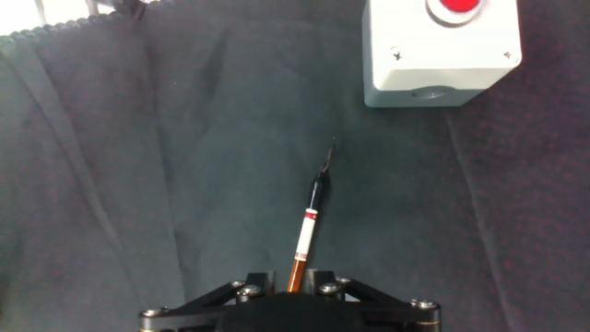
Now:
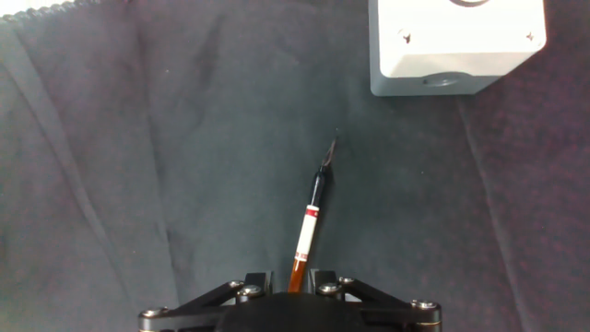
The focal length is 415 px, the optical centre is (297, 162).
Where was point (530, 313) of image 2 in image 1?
[514, 309]
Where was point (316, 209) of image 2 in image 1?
[315, 212]
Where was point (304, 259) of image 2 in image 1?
[304, 259]
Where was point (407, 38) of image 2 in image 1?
[396, 55]
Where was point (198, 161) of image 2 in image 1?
[204, 168]
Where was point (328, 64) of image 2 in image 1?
[325, 77]
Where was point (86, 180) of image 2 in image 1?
[98, 185]
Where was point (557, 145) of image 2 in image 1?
[537, 153]
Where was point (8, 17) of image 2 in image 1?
[26, 32]
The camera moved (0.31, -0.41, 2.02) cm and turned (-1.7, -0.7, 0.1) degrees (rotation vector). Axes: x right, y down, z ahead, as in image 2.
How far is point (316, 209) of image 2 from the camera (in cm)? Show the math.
Same point in image 1: (315, 212)
Lens distortion: small
With the camera's turn undone = (315, 212) rotated by (1.7, 0.7, -0.1) degrees = (320, 200)
Shift in y = 200 - 209 = -9 px, too small to triangulate
Depth by eye ≈ 27.6 cm
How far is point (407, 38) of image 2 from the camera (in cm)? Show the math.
Same point in image 1: (396, 55)
Lens distortion: small
With the camera's turn undone = (396, 55) rotated by (1.7, 0.7, -0.1) degrees = (402, 41)
Shift in x = 402 - 407 = -5 px, too small to triangulate
Depth by eye ≈ 21.0 cm
